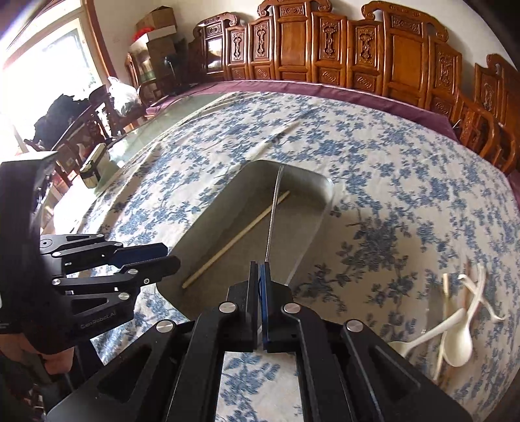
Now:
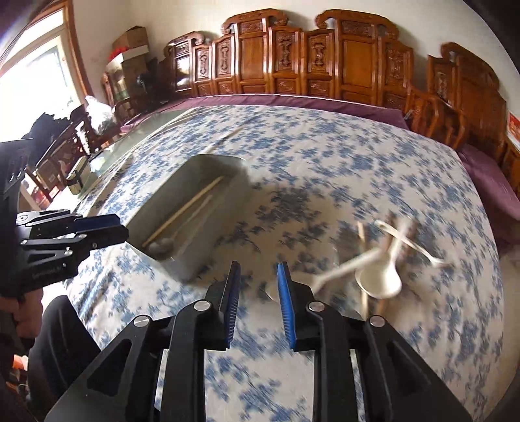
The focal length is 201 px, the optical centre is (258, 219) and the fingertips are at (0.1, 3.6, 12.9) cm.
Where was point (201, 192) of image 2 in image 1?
[263, 214]
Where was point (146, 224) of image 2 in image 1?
[189, 254]
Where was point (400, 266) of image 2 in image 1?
[470, 324]
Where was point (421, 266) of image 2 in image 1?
[484, 322]
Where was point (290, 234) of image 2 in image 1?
[379, 287]
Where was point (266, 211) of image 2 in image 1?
[351, 251]
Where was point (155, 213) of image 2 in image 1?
[203, 239]
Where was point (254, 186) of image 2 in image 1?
[331, 212]
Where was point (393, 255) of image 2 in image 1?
[470, 315]
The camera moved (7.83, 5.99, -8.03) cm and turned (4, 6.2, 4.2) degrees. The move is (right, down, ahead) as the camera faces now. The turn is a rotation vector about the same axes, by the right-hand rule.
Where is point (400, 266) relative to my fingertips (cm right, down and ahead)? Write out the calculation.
Match in image 1: (470, 324)
Lens distortion: too large to triangulate
Depth by eye ≈ 21.5 cm
Right of the camera ≈ 19.1 cm
Down from the camera ≈ 6.4 cm
Offset = (right, down, depth) − fingertips = (19.1, 6.4, 21.5) − (0.1, 3.6, 12.9) = (19.0, 2.8, 8.6) cm
Would closing now pinch that exact spot? no
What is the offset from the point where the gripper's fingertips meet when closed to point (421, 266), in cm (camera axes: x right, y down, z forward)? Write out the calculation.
Match in image 1: (484, 322)
Lens distortion: too large to triangulate
Depth by eye ≈ 20.6 cm
Right of the camera ≈ 22.8 cm
Down from the camera ≈ 6.7 cm
Offset = (right, down, depth) − fingertips = (22.8, 6.7, 20.6) − (0.1, 3.6, 12.9) = (22.7, 3.1, 7.7) cm
Would closing now pinch that exact spot? no
